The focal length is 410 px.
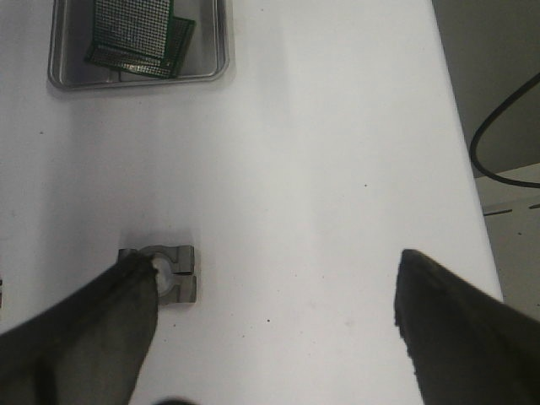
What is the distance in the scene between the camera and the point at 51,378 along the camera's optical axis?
66mm

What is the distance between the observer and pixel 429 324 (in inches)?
3.68

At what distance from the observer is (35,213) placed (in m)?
0.313

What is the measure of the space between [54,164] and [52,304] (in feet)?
0.345

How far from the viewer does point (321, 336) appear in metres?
0.286

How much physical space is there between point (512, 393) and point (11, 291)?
32.4 centimetres

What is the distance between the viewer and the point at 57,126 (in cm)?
33.2

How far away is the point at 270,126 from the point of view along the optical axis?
1.080 ft

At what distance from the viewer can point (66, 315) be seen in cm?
7.7

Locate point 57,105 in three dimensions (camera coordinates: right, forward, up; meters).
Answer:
(-0.172, 0.337, 0.063)

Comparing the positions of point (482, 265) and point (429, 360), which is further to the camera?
point (482, 265)

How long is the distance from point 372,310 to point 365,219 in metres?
0.064

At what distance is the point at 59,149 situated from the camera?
0.327m

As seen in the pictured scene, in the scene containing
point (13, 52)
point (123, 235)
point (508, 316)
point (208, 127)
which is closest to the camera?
point (508, 316)

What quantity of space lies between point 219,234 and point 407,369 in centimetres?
15.8

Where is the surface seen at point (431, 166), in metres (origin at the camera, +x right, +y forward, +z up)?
(0.123, 0.317, 0.013)

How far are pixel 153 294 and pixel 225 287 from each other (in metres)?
0.192

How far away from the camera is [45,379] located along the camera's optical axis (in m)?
0.064

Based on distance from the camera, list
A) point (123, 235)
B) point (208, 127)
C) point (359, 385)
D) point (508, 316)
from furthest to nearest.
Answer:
point (208, 127) → point (123, 235) → point (359, 385) → point (508, 316)

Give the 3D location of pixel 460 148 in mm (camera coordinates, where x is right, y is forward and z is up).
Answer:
(146, 321, 27)

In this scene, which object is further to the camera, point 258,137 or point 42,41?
point 42,41

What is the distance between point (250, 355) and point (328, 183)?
135 millimetres

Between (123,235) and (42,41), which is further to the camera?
(42,41)
